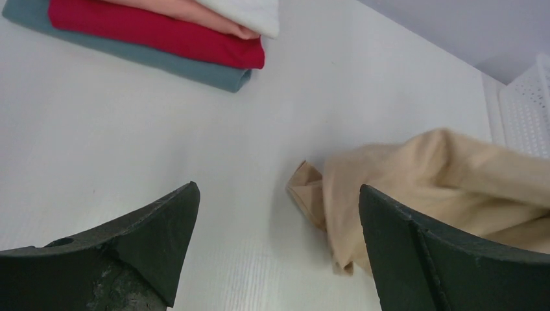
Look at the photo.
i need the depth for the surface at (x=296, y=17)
47cm
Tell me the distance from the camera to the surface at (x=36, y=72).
29cm
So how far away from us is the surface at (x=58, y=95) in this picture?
29cm
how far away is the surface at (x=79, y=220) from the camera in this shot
27cm
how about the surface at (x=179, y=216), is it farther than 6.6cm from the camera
Yes
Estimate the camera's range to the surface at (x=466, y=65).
66cm
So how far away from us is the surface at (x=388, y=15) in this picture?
58cm
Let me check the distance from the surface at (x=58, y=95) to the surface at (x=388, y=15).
59cm
